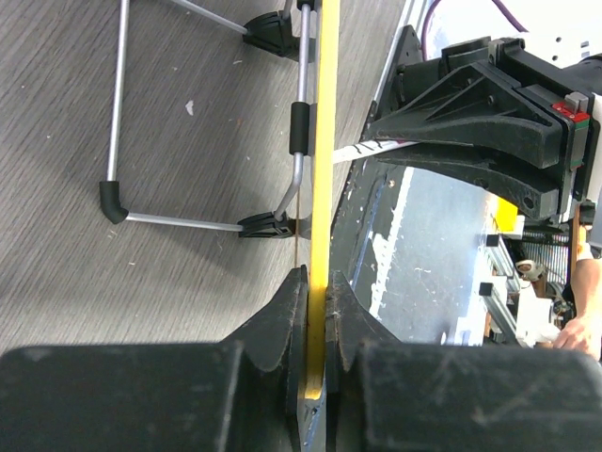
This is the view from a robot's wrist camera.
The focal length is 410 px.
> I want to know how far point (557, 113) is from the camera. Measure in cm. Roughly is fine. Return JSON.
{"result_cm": 20}
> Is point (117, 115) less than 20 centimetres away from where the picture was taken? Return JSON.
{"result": false}
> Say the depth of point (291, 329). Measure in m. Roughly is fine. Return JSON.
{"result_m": 0.09}
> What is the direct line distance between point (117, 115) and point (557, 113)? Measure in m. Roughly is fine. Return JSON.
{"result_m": 0.25}
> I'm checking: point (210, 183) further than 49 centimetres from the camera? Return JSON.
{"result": false}
